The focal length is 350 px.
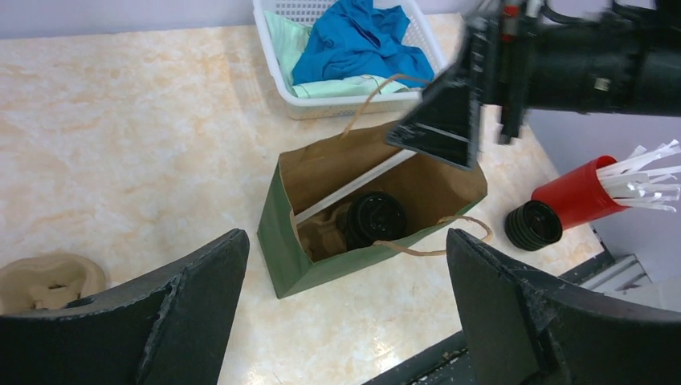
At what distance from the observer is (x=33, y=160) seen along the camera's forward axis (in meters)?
0.501

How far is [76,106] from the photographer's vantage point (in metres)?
0.550

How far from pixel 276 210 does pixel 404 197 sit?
219mm

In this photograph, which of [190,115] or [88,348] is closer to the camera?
[88,348]

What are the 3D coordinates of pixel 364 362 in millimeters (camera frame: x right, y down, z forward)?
(29, 261, 529)

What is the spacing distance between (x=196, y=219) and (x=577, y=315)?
547 mm

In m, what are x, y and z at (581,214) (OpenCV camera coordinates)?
(0.454, 0.043, 0.666)

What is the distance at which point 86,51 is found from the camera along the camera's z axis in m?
0.590

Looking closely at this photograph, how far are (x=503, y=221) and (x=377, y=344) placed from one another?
368 mm

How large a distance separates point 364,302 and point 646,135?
673mm

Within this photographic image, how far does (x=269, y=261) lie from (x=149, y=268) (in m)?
0.170

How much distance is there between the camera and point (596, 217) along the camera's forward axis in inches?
25.96

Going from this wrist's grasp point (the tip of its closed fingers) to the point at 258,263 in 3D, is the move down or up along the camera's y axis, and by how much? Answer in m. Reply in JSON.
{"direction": "down", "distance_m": 0.091}

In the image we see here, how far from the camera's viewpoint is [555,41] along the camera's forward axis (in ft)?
0.709

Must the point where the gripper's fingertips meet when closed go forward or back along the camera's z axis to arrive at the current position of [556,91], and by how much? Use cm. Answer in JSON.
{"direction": "forward", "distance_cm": 7.3}

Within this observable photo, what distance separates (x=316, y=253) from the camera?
0.549 metres

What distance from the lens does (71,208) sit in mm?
492

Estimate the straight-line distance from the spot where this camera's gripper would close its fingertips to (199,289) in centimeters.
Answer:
6.6

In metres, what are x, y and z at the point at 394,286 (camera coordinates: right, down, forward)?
(0.082, 0.160, 0.590)

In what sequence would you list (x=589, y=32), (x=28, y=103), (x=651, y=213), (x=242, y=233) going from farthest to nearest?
(x=651, y=213) → (x=28, y=103) → (x=589, y=32) → (x=242, y=233)

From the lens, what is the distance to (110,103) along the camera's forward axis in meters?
0.568

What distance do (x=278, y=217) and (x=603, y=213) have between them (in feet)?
2.013

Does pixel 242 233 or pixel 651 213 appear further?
pixel 651 213

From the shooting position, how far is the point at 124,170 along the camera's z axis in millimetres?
533

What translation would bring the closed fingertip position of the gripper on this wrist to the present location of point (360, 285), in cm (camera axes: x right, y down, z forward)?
(2.4, 13.5, 42.4)

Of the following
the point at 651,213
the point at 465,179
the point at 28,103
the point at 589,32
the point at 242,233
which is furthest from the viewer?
the point at 651,213

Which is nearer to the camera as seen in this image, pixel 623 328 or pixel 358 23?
pixel 623 328
